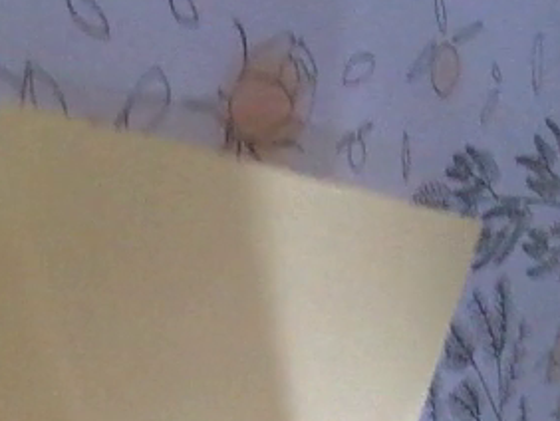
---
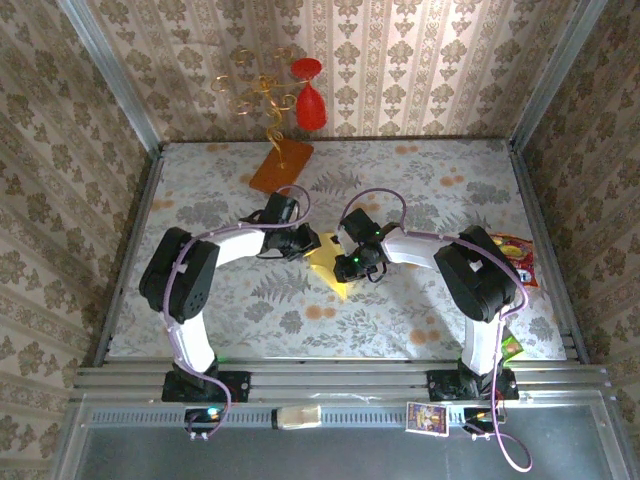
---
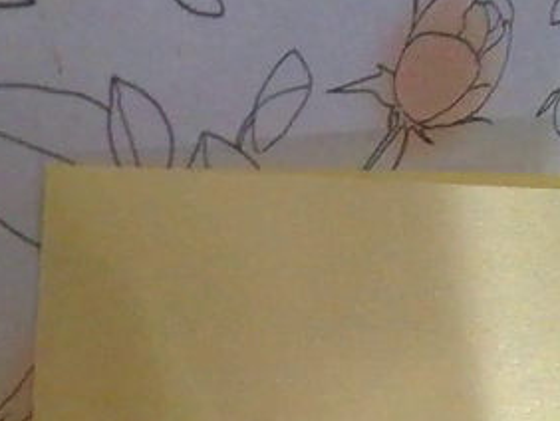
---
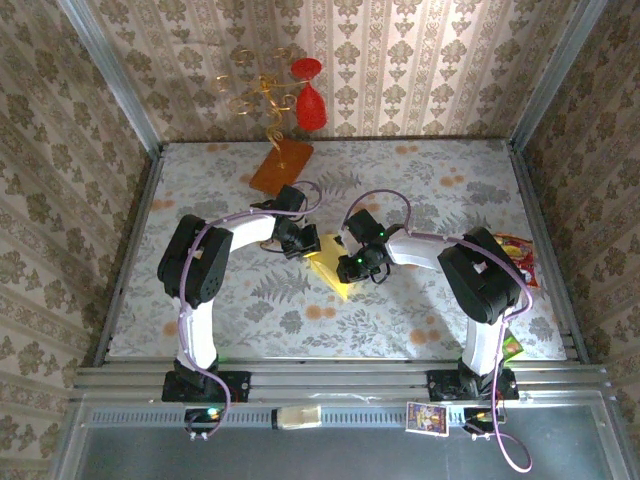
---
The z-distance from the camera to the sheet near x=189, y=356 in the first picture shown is 11.7cm.
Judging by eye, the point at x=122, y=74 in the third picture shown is 6.9cm from the camera.
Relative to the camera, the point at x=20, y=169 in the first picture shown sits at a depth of 9.4cm.
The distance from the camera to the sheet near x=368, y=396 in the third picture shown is 9.6cm.
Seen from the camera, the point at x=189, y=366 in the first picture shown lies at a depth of 11.8cm.
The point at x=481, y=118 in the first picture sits 17.0cm from the camera.
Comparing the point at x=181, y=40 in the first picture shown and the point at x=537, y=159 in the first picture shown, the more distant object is the point at x=537, y=159 in the first picture shown.
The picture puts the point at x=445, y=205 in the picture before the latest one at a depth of 9.6cm.
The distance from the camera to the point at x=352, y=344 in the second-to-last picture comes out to 9.2cm.
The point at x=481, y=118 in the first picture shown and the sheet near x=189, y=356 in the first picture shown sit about 8.6cm from each other.
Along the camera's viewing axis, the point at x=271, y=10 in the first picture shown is 12.2cm out.
